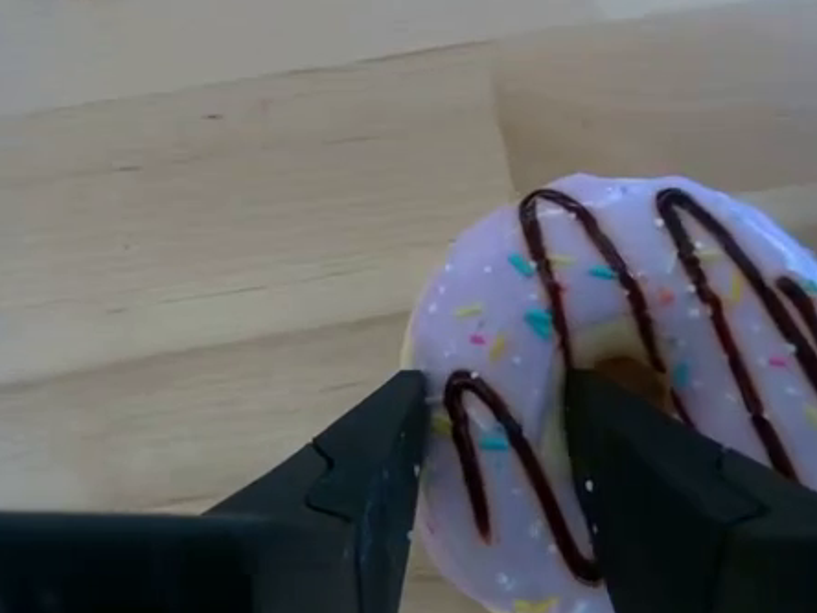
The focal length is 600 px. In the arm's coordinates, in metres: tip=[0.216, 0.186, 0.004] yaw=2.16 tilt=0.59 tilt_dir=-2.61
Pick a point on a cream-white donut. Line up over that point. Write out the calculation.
Cream-white donut: pixel (639, 269)
Spot straight below the gripper: (475, 396)
Gap right in the picture ≈ 0.025 m
Gap up in the picture ≈ 0.019 m
Picture right, in the arm's axes = (cos(yaw), sin(yaw)) = (cos(2.16), sin(2.16)) = (-0.556, 0.831)
Picture up, in the arm's axes = (-sin(yaw), cos(yaw)) = (-0.831, -0.556)
Move = gap right × picture right + gap up × picture up = 0.025 × (-0.556, 0.831) + 0.019 × (-0.831, -0.556) = (-0.030, 0.010) m
Target = tip + move = (0.216, 0.186) + (-0.030, 0.010) = (0.186, 0.196) m
Length of the move = √((-0.030)² + 0.010²) = 0.032 m
Lined up before moving (within 0.02 m)? 0.032 ≥ 0.02, so no
